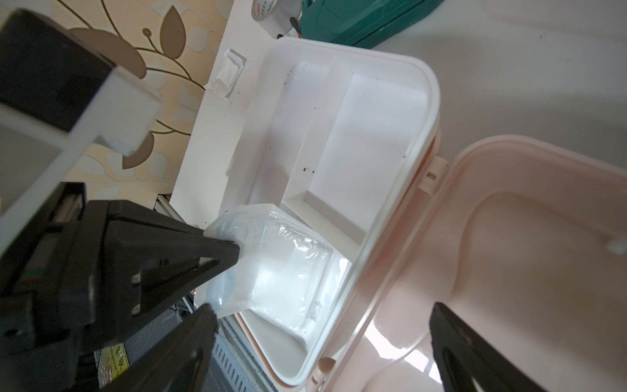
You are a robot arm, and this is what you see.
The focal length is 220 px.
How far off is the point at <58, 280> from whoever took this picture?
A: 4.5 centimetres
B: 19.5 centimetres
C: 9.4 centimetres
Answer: C
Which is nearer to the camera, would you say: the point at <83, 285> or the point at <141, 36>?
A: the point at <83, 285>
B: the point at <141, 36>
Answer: A
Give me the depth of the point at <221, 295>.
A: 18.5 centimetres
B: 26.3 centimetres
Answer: A
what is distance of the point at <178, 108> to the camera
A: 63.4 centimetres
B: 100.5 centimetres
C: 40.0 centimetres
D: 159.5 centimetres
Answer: A
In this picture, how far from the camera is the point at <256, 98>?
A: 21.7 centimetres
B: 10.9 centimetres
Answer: A
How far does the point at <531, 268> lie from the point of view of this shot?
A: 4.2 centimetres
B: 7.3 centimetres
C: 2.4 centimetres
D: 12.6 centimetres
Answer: D
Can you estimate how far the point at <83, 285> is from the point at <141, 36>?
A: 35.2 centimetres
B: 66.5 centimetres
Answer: B
